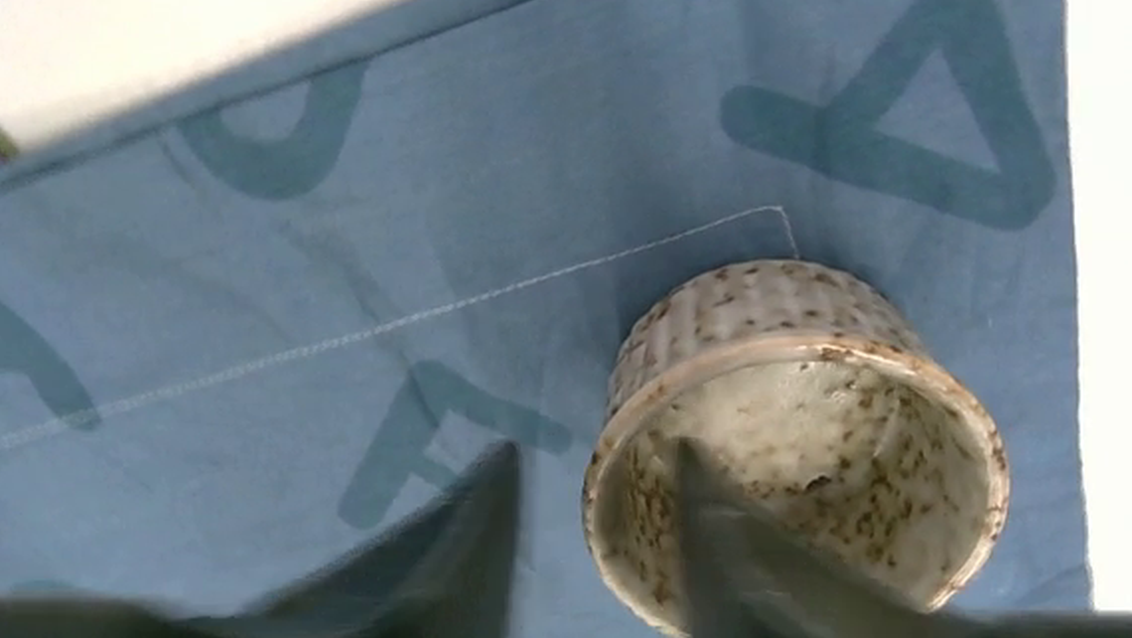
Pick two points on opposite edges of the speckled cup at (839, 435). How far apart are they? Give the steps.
Physical size: about 6.4 cm
Endpoints: (590, 465), (990, 417)
Apparent size = sqrt((990 - 590)^2 + (465 - 417)^2) = 403 px
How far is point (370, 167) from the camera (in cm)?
14.3
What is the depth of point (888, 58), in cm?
13.0
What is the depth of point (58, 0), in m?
0.131
